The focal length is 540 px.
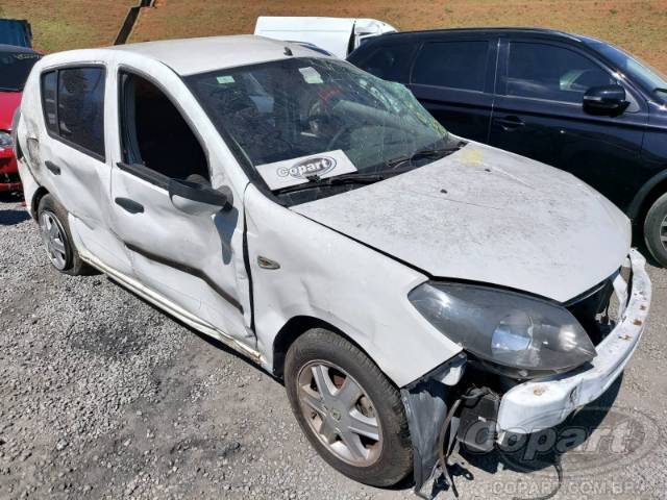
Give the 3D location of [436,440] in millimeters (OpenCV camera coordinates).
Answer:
(371, 688, 1945)

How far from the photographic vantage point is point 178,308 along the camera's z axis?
2.96 metres

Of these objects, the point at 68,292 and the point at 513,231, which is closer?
the point at 513,231

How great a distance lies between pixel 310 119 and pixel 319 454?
1626mm

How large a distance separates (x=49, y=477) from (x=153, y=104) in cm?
198

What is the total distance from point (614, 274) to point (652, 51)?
2955 centimetres

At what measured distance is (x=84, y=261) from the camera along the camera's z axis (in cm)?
393

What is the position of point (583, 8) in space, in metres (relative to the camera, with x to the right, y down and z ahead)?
(16.45, -15.90, 35.44)

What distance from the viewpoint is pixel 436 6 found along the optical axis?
40.7m

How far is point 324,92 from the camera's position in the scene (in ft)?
9.62

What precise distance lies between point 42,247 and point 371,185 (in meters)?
3.58

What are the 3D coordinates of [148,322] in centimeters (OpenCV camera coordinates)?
(-122, 48, 355)

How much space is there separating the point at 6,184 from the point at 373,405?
5199mm

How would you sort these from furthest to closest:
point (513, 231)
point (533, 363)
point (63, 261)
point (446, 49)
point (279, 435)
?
point (446, 49)
point (63, 261)
point (279, 435)
point (513, 231)
point (533, 363)

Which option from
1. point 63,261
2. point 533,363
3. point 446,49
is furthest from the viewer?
point 446,49

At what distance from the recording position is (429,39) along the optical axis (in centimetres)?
517

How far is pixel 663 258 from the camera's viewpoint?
4.08 meters

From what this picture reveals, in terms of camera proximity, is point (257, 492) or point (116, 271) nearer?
point (257, 492)

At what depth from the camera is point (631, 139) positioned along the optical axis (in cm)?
405

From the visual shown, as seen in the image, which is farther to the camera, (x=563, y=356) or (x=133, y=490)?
(x=133, y=490)

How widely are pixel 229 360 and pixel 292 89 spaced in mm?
1581

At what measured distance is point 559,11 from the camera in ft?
117

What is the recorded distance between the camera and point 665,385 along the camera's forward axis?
285 centimetres
